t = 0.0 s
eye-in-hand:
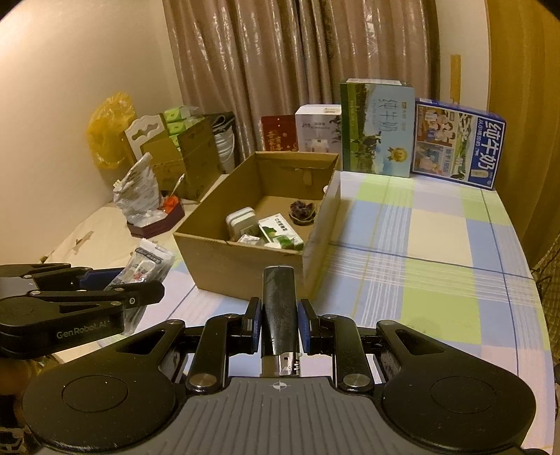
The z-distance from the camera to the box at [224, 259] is 384 mm.
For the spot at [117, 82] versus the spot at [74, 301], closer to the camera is the spot at [74, 301].
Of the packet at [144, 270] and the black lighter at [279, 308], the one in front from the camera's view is the black lighter.
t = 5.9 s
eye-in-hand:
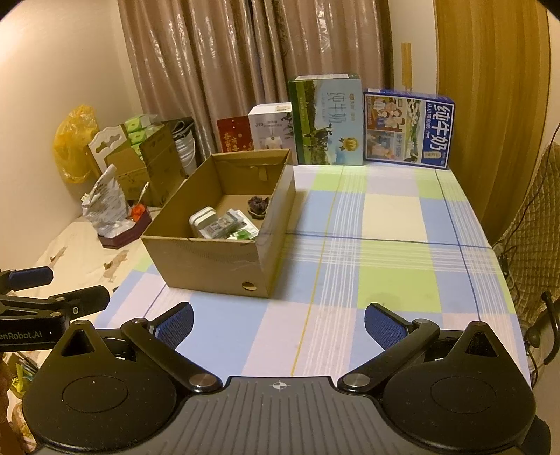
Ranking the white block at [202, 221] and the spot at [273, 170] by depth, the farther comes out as the spot at [273, 170].
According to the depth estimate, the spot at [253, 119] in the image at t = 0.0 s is 1720 mm from the camera.
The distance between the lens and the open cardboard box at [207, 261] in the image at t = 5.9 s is 407 mm.
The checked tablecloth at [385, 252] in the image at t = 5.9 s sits 491 mm from the camera.
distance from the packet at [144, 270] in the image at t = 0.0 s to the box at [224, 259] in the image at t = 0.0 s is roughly 187 mm
